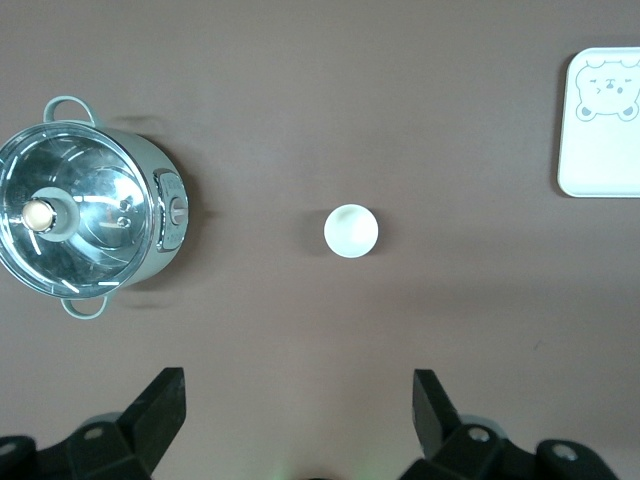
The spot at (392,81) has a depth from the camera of 604 mm.
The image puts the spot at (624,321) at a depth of 638 mm.
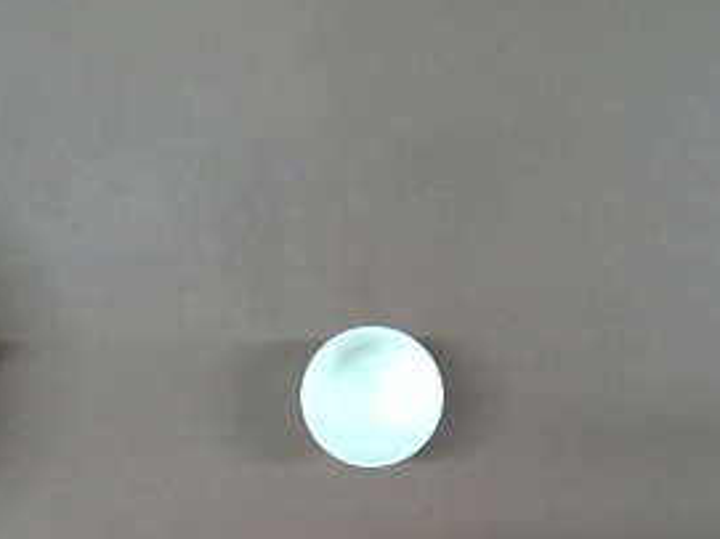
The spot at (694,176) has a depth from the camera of 647 mm.
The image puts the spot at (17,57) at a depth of 642 mm.
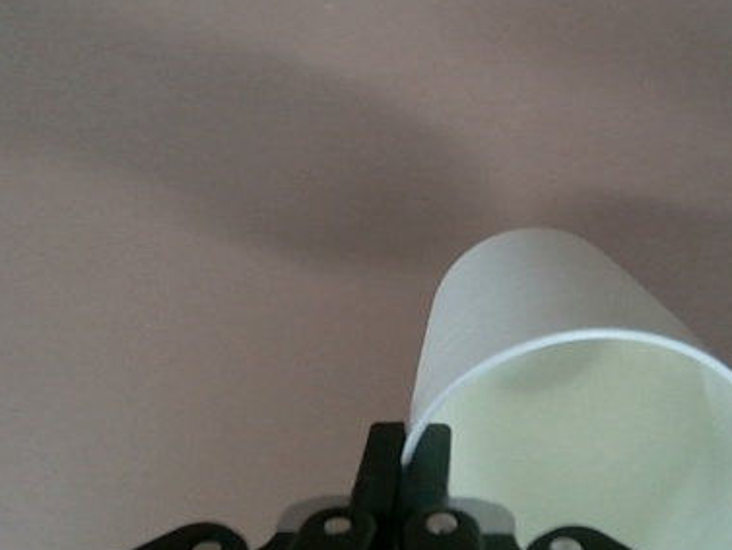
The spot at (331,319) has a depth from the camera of 314 mm.
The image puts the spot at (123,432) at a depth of 362 mm.
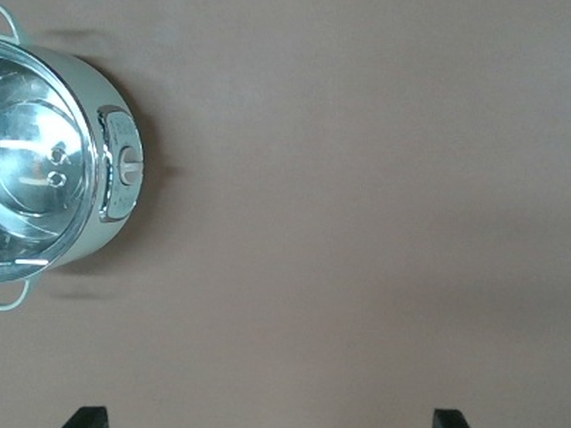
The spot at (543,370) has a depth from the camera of 646 mm.
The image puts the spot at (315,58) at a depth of 630 mm.
